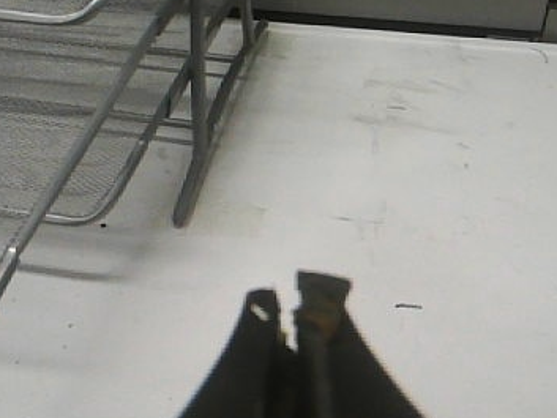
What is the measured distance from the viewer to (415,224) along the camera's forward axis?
51.3cm

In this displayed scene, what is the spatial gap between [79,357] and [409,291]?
0.626 feet

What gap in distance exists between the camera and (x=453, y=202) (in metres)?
0.531

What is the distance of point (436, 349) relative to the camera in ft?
1.427

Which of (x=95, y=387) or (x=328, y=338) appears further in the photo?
(x=95, y=387)

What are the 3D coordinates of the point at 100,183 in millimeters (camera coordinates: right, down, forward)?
(-121, -17, 531)

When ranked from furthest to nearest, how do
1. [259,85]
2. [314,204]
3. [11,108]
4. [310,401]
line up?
[259,85] > [11,108] > [314,204] > [310,401]

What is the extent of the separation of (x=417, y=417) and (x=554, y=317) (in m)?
0.401

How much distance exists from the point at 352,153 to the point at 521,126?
139mm

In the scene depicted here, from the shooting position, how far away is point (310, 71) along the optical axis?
662 mm

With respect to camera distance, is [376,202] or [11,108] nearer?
[376,202]

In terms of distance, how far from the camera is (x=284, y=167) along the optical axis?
0.558m

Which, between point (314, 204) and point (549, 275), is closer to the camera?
point (549, 275)

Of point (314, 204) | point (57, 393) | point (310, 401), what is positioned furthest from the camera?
point (314, 204)

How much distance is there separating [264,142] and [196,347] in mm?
196

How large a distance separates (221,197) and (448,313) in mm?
170

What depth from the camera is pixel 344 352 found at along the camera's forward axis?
0.305ft

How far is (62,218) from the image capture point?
447 millimetres

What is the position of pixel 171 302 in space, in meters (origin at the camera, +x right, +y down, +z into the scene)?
(-0.062, 0.053, 0.459)

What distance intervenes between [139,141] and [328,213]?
0.139 m

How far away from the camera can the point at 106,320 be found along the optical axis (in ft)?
1.466

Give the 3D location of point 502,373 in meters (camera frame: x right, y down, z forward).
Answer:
(0.119, 0.086, 0.423)

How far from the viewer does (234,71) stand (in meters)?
0.626
